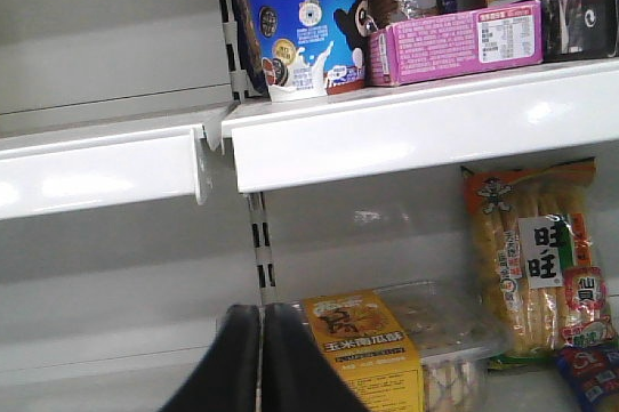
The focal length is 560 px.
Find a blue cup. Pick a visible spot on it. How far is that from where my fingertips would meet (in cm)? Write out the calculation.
Where the fingertips would meet: pixel (265, 344), depth ≈ 12.0 cm
Blue cup: pixel (297, 17), depth ≈ 36.1 cm
Forward = object depth - fingertip depth = 36.1 - 12.0 = 24.1 cm
Right of the fingertips ≈ 2.0 cm
Down from the fingertips ≈ -14.8 cm
Distance = √(forward² + right² + down²) = √(24.1² + 2.0² + (-14.8)²) = 28.4 cm
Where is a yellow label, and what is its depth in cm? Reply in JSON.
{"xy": [388, 361], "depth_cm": 44.7}
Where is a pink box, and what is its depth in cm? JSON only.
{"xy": [457, 41], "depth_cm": 32.4}
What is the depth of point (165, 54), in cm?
60.5
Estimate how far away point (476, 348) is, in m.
0.458
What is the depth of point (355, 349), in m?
0.464
